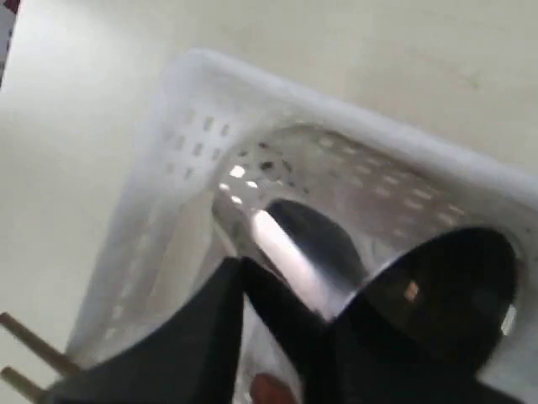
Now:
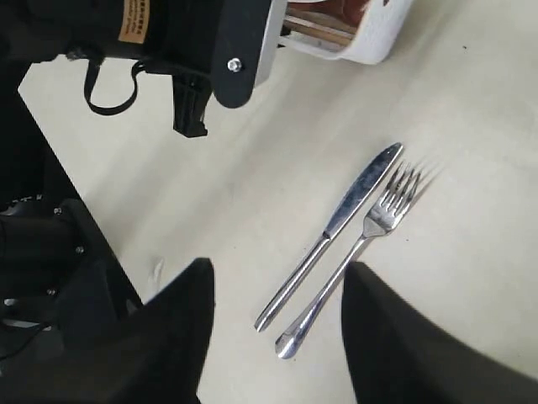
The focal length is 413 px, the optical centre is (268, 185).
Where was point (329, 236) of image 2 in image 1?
out of view
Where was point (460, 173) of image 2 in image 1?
out of view
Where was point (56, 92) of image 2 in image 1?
out of view
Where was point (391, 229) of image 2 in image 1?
out of view
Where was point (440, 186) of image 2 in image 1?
out of view
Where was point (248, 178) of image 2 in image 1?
out of view
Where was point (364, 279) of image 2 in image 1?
on the gripper
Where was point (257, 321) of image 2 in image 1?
out of view
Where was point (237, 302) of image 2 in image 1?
out of view
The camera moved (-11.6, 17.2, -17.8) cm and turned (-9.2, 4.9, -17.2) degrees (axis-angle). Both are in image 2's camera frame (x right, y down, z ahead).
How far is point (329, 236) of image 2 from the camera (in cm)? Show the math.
Match in image 1: out of view, so can't triangulate
Estimated depth ≈ 36.6 cm
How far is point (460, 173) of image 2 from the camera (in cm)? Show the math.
Match in image 1: out of view, so can't triangulate
Estimated depth ≈ 31.9 cm
